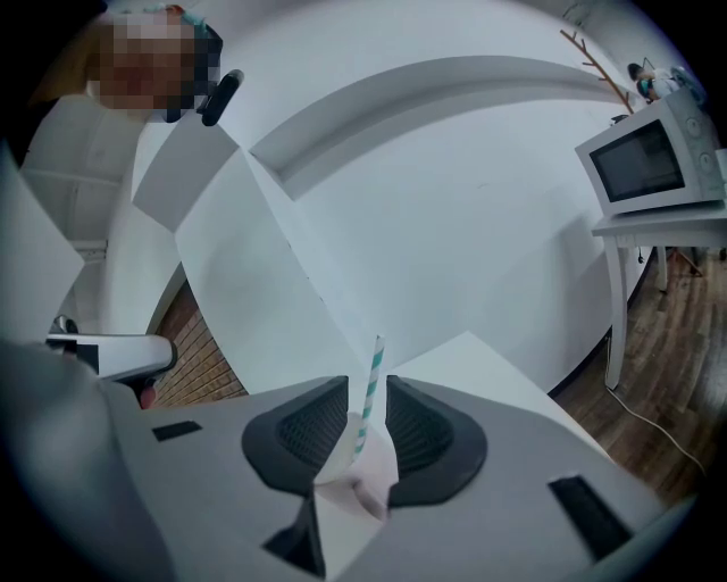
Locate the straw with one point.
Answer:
(369, 391)

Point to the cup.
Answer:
[354,483]

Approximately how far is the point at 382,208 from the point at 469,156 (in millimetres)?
385

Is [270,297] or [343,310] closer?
[270,297]

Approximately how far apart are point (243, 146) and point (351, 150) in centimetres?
36.1

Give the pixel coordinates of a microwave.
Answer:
(650, 160)

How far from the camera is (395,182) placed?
0.514 m

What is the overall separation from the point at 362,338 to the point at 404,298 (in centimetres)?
18.6

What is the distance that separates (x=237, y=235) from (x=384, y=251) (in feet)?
1.428

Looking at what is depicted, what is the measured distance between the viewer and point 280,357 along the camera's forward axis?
1.368 feet

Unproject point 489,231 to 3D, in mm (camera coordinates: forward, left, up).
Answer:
(490, -418, 194)

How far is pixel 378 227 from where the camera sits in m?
0.539

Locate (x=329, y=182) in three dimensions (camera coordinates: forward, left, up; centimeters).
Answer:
(54.2, 12.3, 37.4)

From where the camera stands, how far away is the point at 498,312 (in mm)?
514

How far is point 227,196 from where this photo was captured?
15.21 inches

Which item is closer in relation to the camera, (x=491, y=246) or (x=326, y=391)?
(x=326, y=391)

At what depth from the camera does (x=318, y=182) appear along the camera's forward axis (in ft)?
1.793

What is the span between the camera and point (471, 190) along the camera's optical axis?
0.482m

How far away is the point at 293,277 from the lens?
0.384m

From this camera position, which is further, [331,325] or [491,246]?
[491,246]
